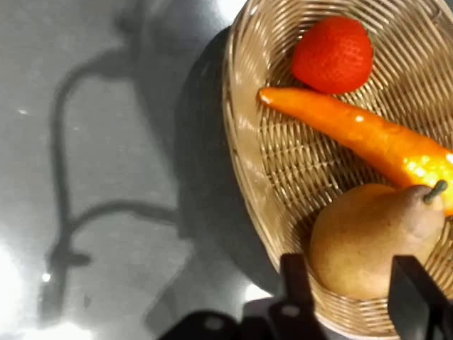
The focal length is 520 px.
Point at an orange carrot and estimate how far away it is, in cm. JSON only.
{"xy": [409, 158], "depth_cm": 30.4}
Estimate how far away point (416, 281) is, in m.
0.150
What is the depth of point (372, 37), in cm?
32.6
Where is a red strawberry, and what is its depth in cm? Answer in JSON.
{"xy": [333, 52], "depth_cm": 29.3}
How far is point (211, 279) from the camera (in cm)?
32.6
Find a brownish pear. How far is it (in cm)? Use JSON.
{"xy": [380, 223], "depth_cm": 26.0}
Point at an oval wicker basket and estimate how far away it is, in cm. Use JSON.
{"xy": [295, 170], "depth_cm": 33.1}
